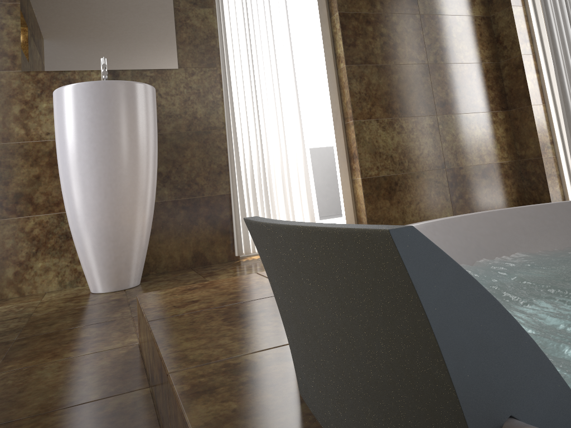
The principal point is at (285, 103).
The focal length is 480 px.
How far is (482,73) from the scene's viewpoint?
344 centimetres

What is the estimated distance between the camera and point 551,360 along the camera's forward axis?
658 millimetres

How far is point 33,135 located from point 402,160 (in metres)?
2.11

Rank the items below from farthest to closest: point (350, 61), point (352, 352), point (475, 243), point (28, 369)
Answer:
point (350, 61), point (475, 243), point (28, 369), point (352, 352)

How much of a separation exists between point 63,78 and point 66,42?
195mm

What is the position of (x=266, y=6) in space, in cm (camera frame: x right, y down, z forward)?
(-11, -59, 291)

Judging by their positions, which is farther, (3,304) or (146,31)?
(146,31)

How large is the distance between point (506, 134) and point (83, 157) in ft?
9.11

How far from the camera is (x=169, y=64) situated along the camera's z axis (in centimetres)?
265

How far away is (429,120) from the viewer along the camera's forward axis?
320 cm

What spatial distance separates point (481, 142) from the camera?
10.9ft

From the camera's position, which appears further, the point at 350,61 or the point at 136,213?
the point at 350,61

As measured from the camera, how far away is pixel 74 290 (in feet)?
7.30

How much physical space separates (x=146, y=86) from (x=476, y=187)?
2.25m

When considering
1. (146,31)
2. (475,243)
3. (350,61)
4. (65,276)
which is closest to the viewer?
(475,243)

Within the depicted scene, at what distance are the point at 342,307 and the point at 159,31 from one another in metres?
2.49

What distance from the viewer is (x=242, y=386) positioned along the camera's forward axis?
1.98 ft

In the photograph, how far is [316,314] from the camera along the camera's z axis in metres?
0.42

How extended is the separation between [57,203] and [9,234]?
24 cm

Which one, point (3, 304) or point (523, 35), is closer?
point (3, 304)

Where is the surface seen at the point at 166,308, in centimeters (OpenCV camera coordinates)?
(-27, 46, 108)

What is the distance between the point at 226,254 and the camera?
8.43ft

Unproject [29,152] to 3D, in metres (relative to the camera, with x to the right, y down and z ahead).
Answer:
(-1.24, 0.24, 2.34)
